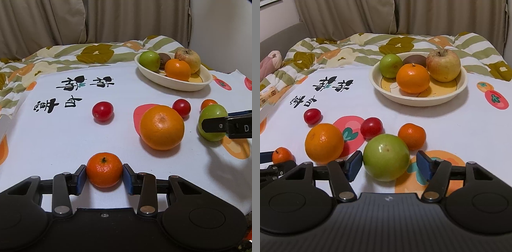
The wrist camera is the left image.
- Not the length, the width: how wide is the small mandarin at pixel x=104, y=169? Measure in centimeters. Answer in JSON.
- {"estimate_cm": 3.6}
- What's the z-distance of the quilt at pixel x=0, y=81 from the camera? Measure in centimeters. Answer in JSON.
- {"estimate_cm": 77.1}
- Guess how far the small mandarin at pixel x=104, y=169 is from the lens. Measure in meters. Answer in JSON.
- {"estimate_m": 0.132}
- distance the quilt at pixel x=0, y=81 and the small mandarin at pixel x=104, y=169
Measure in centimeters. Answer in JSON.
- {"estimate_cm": 105.4}
